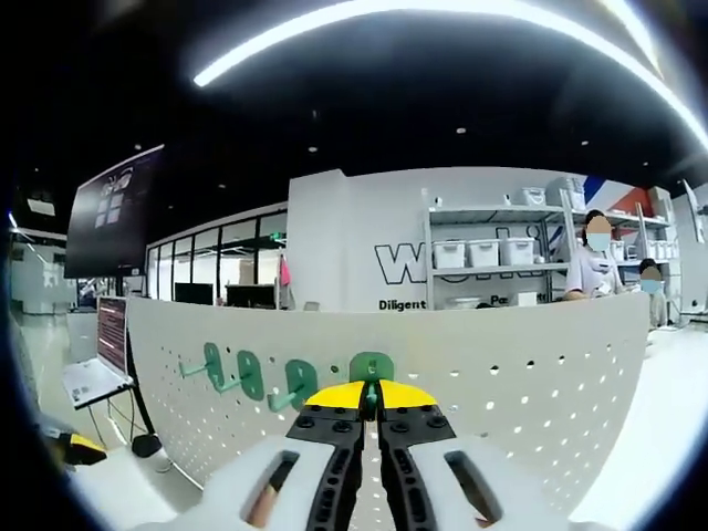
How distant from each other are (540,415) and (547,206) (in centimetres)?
249.3

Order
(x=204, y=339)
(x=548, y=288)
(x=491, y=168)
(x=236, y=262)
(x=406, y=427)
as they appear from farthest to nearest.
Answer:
1. (x=236, y=262)
2. (x=491, y=168)
3. (x=548, y=288)
4. (x=204, y=339)
5. (x=406, y=427)

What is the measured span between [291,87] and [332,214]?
1536 mm

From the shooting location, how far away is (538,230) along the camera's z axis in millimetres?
2252

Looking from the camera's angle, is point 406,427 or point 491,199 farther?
point 491,199

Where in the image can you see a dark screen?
[111, 210]

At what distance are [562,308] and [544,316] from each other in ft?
0.05

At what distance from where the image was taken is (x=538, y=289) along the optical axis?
2.15 m

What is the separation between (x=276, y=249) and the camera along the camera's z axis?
3.63 meters

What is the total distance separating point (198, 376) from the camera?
18.1 centimetres

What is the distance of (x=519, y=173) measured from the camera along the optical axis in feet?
7.61

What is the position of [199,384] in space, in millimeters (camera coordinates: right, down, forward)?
(-179, 119, 181)

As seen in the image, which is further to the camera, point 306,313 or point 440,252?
point 440,252

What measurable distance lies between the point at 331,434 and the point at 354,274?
265.6cm

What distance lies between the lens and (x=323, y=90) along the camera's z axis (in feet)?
5.17

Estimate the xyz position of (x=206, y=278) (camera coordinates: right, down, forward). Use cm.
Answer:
(-327.2, 11.4, 395.3)

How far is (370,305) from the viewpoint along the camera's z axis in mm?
2656

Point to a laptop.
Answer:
[94,376]

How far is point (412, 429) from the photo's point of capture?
0.07 meters

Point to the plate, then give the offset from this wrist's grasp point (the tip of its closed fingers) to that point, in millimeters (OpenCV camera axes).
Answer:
(520, 376), offset (86, 11, -13)
